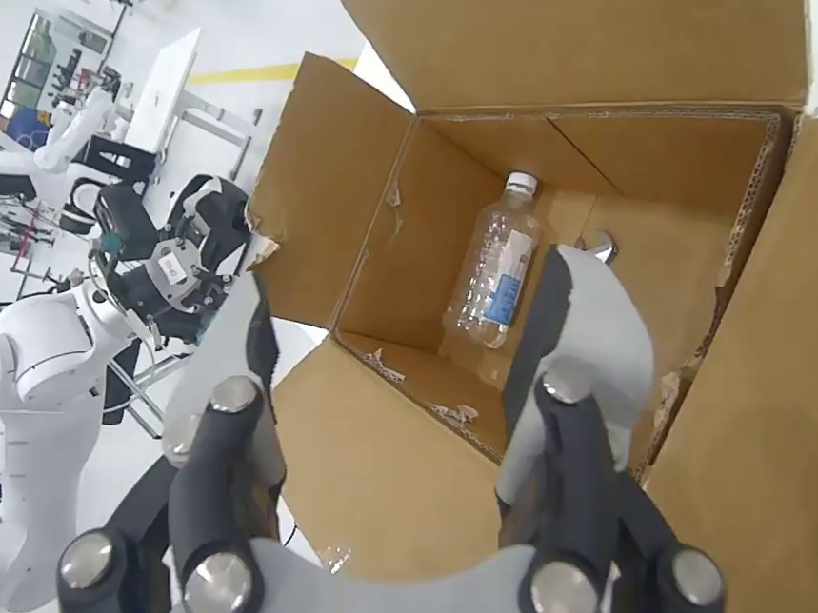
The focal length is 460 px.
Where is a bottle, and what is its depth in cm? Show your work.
Location: (484, 303)
Edges: (468, 247), (528, 267)
Apparent size = sqrt((528 - 468)**2 + (267 - 247)**2) = 63 px
True size ~ 6.9 cm
Distance from the camera = focal length * true size / apparent size = 460 * 6.9 / 63 = 50.4 cm
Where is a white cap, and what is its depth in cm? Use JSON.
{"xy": [518, 181], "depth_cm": 48.4}
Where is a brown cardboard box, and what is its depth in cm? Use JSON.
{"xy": [615, 48], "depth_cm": 24.7}
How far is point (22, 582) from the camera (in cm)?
51.0
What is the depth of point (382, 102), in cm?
42.4
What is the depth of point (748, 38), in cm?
19.8
